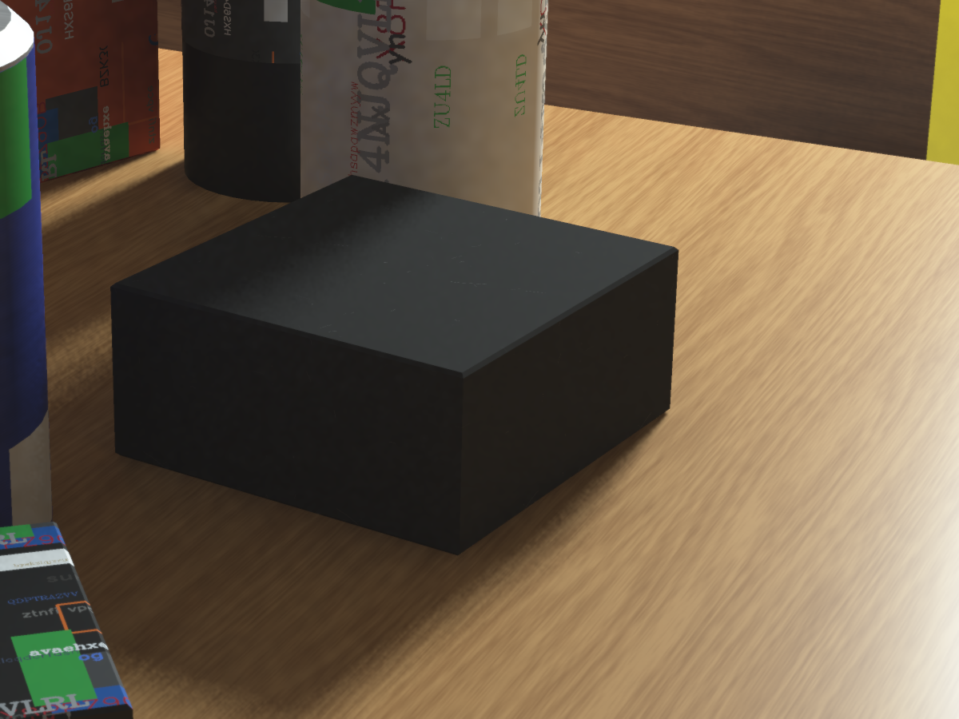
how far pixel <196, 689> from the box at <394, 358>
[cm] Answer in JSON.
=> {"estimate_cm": 8.4}
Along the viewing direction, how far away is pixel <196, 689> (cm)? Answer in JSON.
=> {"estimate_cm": 50.4}
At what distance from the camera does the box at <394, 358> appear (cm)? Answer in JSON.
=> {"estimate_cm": 55.0}
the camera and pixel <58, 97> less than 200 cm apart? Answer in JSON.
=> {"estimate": true}
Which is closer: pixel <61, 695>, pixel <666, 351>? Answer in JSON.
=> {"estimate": "pixel <61, 695>"}
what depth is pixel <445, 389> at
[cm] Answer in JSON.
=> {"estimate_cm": 54.5}
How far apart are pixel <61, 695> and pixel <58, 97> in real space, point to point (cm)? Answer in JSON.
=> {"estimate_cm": 34.6}
